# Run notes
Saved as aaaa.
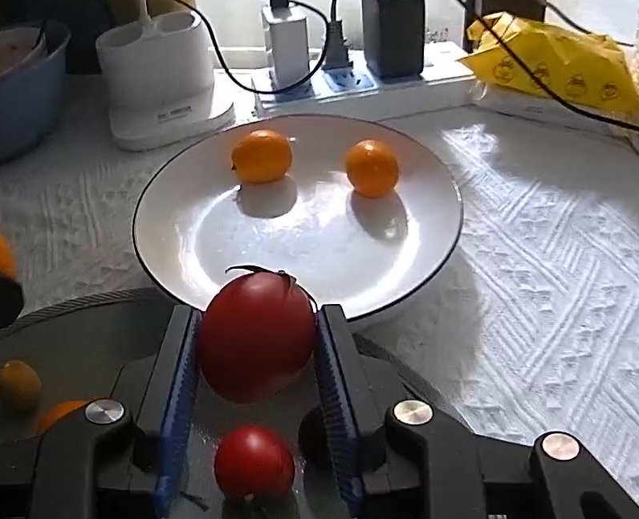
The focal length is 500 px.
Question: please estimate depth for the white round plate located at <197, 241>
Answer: 27.6 centimetres

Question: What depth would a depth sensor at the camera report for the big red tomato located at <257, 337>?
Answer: 10.8 centimetres

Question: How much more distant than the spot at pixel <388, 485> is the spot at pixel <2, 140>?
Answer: 24.4 centimetres

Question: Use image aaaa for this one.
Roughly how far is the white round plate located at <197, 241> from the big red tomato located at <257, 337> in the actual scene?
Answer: 17.9 centimetres

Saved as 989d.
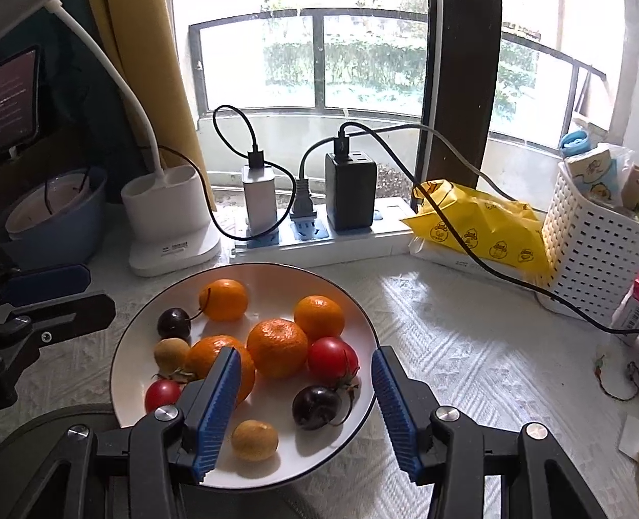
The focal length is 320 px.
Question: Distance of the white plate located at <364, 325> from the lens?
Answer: 20.5 centimetres

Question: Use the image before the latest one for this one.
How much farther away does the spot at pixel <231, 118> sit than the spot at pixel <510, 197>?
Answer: 7.8 centimetres

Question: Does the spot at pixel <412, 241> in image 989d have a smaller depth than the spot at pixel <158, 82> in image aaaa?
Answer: yes

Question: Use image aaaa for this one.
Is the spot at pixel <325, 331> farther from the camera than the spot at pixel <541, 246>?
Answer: no

